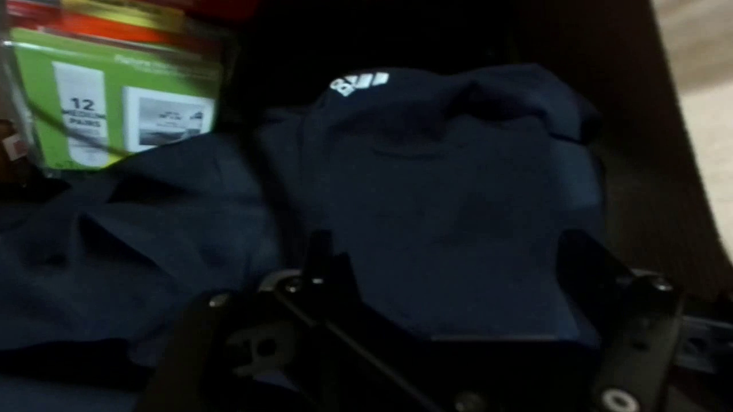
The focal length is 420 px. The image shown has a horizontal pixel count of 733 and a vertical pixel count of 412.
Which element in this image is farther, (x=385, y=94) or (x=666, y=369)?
(x=385, y=94)

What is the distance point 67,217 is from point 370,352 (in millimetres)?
175

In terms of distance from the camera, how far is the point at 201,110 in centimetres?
20.7

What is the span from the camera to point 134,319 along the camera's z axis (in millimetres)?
185

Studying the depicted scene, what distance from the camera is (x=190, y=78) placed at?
19.6cm

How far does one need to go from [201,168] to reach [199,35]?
63 mm

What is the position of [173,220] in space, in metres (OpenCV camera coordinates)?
(-0.086, 0.006, 0.186)

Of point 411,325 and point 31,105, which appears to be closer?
point 411,325

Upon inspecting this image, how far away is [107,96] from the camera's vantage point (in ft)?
0.64

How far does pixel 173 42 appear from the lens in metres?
0.19

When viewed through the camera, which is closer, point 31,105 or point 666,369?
point 666,369

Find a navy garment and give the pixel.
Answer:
(429,195)

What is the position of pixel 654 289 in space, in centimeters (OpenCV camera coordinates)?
(7.8, 2.3, 11.5)

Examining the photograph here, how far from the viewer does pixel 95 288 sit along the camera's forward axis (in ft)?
0.60

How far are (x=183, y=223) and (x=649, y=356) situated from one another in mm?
173

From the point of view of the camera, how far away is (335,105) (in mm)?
174

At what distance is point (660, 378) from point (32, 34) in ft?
0.79

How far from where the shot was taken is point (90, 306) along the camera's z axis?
0.595 ft
